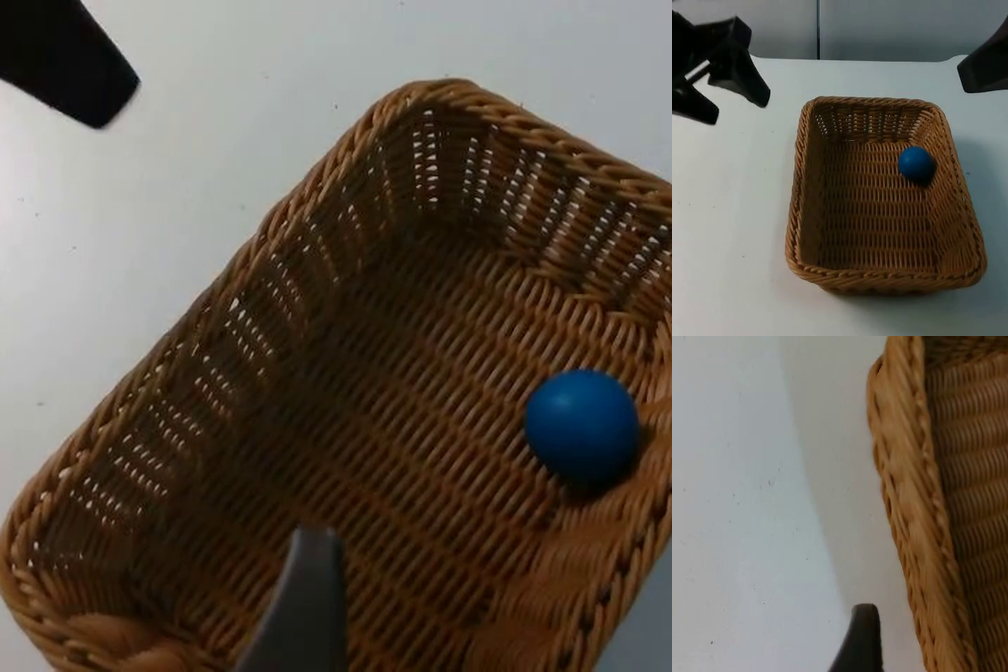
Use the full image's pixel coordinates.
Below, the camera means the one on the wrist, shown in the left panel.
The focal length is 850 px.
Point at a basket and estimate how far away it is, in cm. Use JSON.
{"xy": [241, 422], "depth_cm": 38.8}
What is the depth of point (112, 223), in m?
0.451
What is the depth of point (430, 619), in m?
0.348
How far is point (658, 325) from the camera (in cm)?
39.1
